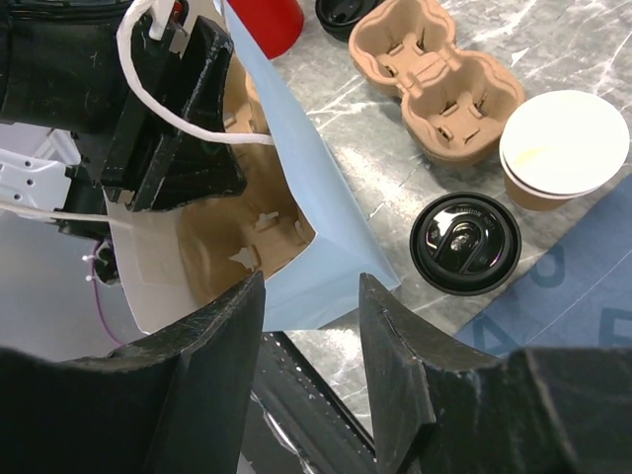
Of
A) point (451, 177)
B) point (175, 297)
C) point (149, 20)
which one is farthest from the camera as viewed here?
point (451, 177)

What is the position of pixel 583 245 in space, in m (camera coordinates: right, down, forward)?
(0.252, 0.010, 0.373)

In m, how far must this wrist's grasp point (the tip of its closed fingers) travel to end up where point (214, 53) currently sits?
0.105

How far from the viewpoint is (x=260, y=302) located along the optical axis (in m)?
0.143

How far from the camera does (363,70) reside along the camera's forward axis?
42.7 centimetres

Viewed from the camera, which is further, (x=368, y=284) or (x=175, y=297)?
(x=175, y=297)

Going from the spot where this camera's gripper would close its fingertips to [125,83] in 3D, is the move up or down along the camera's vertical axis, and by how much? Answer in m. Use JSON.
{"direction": "up", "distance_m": 0.083}

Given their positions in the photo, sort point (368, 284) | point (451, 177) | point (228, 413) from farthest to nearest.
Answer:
point (451, 177)
point (368, 284)
point (228, 413)

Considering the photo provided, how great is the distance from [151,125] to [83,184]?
1.011ft

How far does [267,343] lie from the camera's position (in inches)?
18.20

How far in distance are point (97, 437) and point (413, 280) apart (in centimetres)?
39.6

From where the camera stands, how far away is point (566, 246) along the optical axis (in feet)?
1.241

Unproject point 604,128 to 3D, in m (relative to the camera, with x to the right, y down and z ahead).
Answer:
(0.219, -0.083, 0.298)

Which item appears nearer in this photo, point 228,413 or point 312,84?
point 228,413

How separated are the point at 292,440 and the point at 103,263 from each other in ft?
1.190

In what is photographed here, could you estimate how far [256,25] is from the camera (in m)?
0.500

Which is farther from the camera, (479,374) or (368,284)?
(368,284)

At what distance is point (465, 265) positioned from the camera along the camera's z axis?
31.1 cm

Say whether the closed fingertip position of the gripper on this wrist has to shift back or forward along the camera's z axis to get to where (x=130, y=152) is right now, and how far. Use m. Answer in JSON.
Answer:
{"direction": "forward", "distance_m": 0.033}

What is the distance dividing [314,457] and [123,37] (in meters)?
0.416

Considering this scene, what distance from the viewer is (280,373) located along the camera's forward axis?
0.448 metres

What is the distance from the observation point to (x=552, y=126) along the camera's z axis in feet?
1.025

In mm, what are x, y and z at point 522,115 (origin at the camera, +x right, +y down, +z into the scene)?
(167, -100, 322)

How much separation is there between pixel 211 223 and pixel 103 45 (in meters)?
0.142

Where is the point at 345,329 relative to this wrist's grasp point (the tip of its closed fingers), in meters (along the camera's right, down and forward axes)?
(0.030, 0.087, 0.288)

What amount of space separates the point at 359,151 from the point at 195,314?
0.405 m

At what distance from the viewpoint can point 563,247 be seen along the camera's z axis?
14.93 inches
